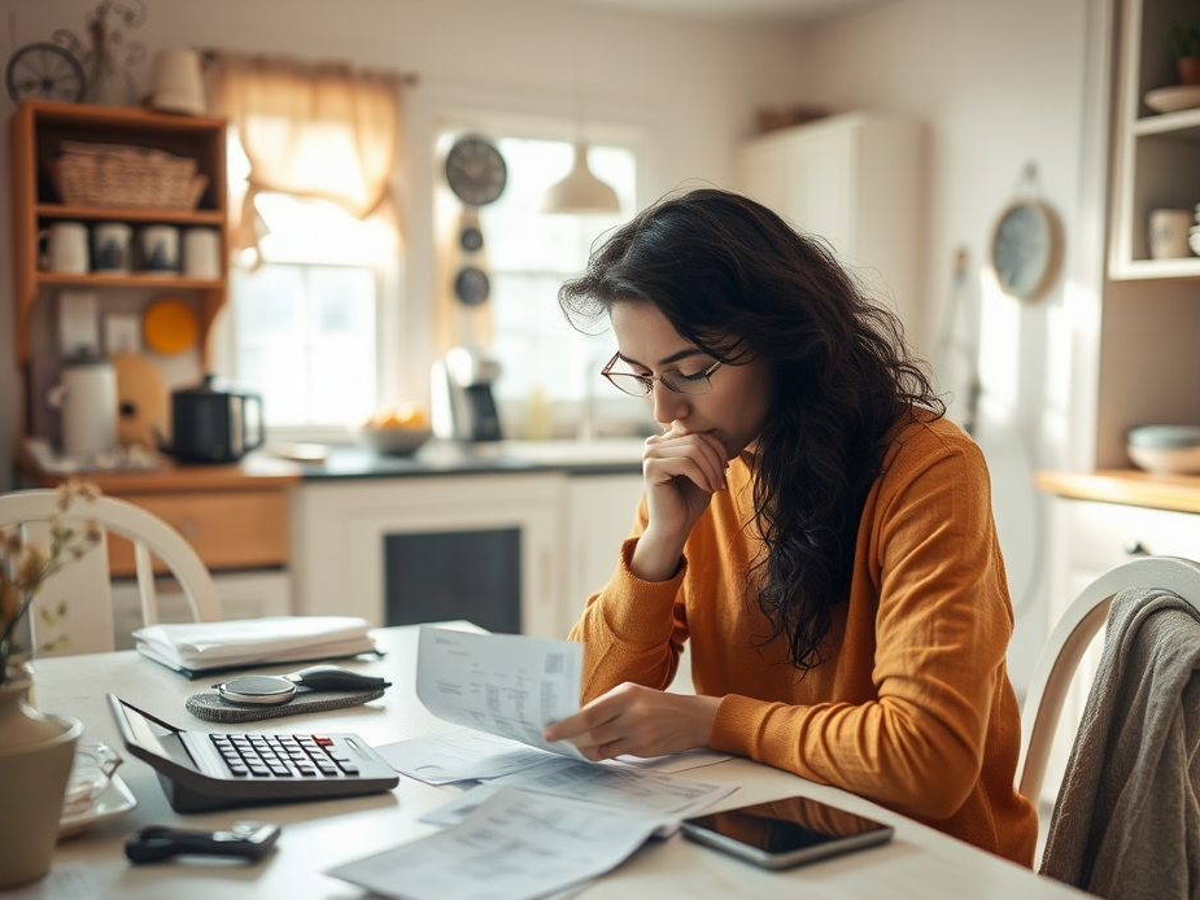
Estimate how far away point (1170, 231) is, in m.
3.06
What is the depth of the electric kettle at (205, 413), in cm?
345.9
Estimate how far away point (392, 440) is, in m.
3.84
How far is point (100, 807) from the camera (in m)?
1.06
